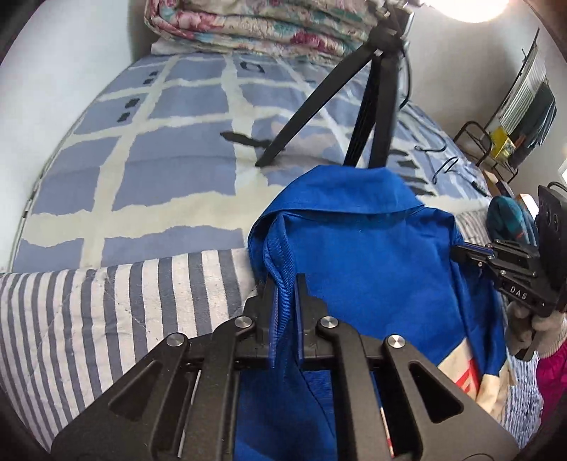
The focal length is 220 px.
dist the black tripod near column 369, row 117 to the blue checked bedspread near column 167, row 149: 207 millimetres
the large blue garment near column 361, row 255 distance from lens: 149 millimetres
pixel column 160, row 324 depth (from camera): 112 millimetres
